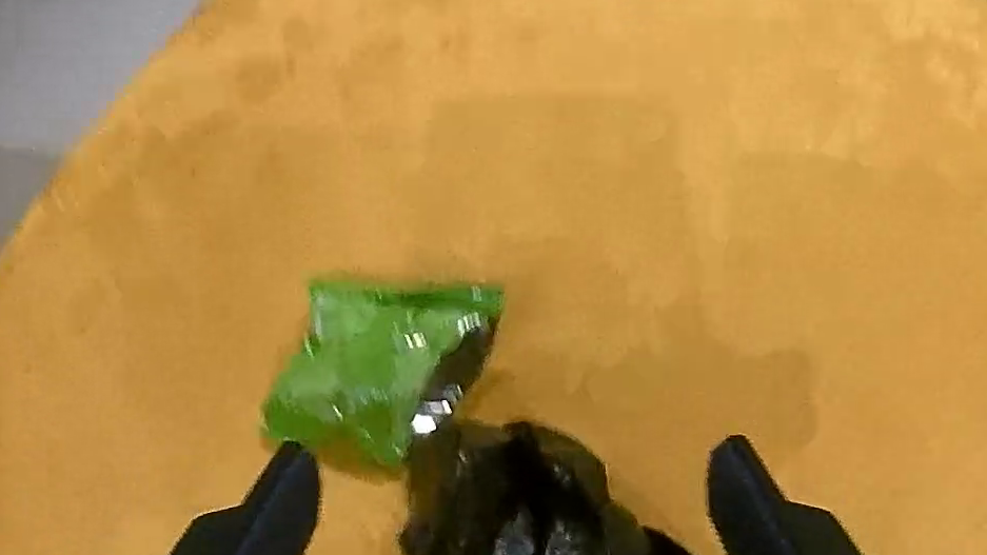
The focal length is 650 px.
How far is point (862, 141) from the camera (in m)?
0.235
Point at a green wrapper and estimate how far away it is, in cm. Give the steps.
Location: (378, 371)
Endpoints: (349, 463), (405, 287)
Size in pixels = sqrt((405 - 349)^2 + (463 - 287)^2) = 185 px
Physical size: about 5.2 cm
Depth = focal length * physical size / size in pixels = 650 * 5.2 / 185 = 18.3 cm
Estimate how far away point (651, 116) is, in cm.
24.4
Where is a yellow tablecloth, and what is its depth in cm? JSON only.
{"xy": [731, 176], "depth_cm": 22.5}
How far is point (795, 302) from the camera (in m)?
0.194
